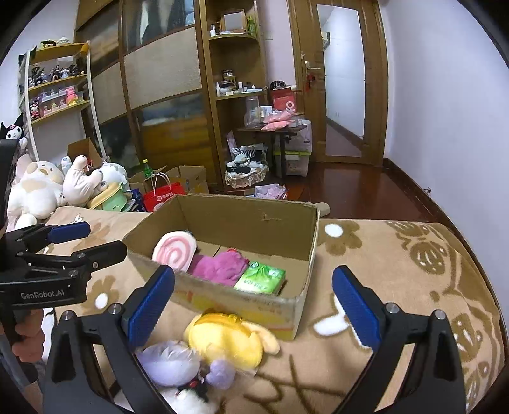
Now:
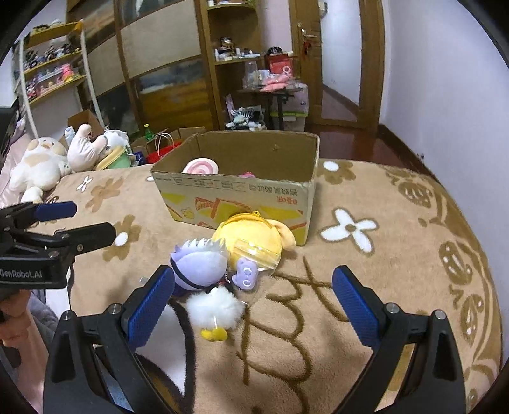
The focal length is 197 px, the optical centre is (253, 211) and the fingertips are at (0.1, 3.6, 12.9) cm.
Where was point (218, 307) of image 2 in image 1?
[186, 411]
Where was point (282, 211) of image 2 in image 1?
[264, 316]
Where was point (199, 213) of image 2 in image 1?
[175, 295]
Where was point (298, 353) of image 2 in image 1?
out of view
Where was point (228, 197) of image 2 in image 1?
[202, 294]
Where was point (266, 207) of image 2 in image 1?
[244, 310]
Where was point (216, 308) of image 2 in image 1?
[185, 412]
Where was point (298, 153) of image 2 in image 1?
[294, 225]
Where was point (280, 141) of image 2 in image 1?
[271, 211]
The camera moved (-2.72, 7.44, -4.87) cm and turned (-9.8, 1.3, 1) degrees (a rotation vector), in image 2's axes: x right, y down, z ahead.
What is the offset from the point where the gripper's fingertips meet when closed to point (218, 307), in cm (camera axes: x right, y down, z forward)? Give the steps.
In image 1: (186, 411)
Lens distortion: too large to triangulate
Depth by eye ≈ 18.0 cm
Right of the camera ≈ -3.6 cm
Down from the camera ≈ 9.7 cm
From the fingertips = (right, down, depth) - fingertips = (-3.6, 9.7, 18.0) - (0.1, 3.6, 12.9) = (-3.7, 6.1, 5.1) cm
If I closed now, would that point be between the fingertips? no
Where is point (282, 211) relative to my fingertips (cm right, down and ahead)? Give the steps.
In image 1: (264, 316)
Lens distortion: too large to triangulate
Depth by eye ≈ 24.0 cm
Right of the camera = (x - centre x) · depth / focal length = (282 - 253) · 24.0 / 197 = 3.5 cm
Down from the camera = (y - centre y) · depth / focal length = (211 - 211) · 24.0 / 197 = 0.0 cm
From the fingertips = (right, down, depth) - fingertips = (3.5, 0.0, 24.0) - (0.1, 3.6, 12.9) = (3.4, -3.6, 11.1) cm
If I closed now, would that point be between the fingertips? no
